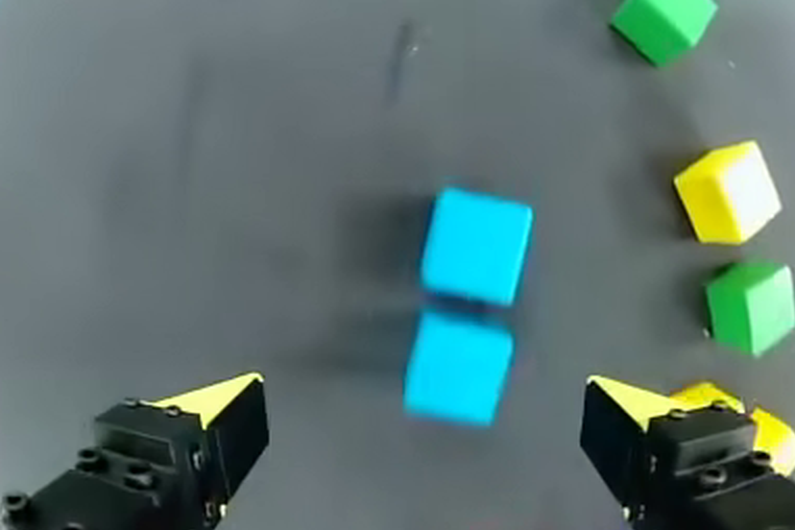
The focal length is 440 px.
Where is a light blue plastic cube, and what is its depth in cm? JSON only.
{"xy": [474, 253], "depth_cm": 13.8}
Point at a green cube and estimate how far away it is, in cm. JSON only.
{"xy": [664, 15], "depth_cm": 13.6}
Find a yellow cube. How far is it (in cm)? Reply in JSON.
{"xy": [729, 193], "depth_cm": 13.5}
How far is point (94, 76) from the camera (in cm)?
16.2
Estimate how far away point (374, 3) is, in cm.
16.3
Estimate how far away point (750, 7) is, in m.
0.17
